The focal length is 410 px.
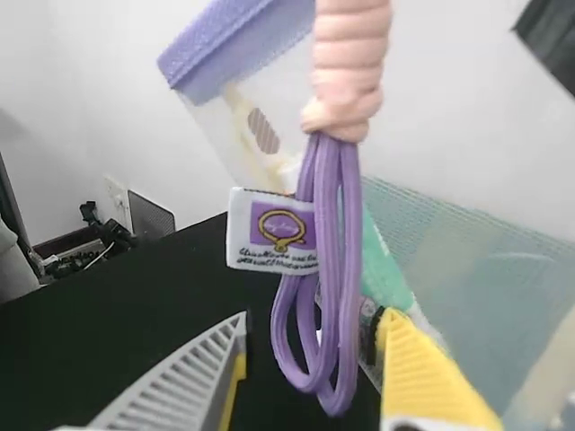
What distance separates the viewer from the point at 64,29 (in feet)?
3.994

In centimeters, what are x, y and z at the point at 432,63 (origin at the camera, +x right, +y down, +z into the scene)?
(19.2, -18.5, 51.0)

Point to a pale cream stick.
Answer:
(255, 134)

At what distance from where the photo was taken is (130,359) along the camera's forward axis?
0.358 metres

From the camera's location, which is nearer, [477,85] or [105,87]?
[477,85]

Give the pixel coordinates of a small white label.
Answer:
(273, 241)

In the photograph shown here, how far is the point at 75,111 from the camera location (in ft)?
4.422

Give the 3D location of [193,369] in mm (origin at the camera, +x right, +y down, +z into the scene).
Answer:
(-20, 37, 96)

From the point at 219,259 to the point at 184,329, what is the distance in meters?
0.103

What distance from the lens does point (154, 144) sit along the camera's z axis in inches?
47.82

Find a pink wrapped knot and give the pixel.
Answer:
[346,64]

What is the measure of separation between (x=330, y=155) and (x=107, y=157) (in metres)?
1.467

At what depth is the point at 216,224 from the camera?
0.525 metres

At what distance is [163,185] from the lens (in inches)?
50.28

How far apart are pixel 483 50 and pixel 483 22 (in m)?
0.030

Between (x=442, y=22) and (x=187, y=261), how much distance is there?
1.356 feet

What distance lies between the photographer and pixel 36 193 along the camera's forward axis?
150.6cm

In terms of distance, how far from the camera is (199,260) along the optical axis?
0.467 metres

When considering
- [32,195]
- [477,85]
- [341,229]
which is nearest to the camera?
[341,229]

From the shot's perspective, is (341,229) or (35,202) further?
(35,202)
